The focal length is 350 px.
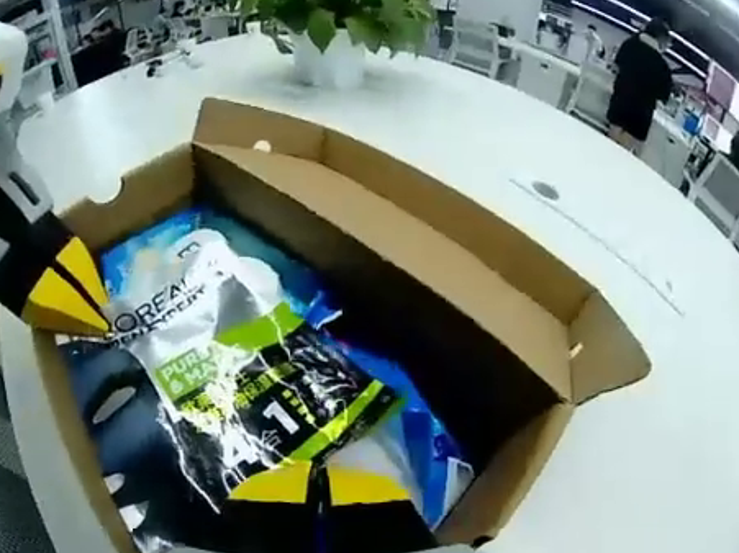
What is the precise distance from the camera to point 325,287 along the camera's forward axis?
0.191 meters

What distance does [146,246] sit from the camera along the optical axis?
0.223 m

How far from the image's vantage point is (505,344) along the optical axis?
130 mm

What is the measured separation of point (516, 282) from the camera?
265mm

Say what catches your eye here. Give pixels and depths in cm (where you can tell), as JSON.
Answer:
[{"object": "plant", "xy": [333, 0]}, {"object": "dark pack", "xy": [161, 467], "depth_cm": 10.3}]

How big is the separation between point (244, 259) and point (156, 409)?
0.112 meters

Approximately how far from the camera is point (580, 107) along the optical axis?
229.3cm

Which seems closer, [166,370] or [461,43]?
[166,370]

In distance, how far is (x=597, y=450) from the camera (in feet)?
0.604

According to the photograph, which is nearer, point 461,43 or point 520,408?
point 520,408

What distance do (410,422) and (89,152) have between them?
641 mm

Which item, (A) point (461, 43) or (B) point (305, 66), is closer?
(B) point (305, 66)

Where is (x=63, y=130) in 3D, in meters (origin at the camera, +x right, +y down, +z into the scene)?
(-0.730, -0.403, 0.546)

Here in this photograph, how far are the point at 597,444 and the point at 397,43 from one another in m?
0.661

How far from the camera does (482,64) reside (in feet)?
8.670

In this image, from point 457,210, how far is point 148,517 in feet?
0.964

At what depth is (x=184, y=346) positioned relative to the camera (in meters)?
0.141

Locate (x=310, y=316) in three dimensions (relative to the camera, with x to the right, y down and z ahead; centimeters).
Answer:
(-3.0, 2.0, 17.4)
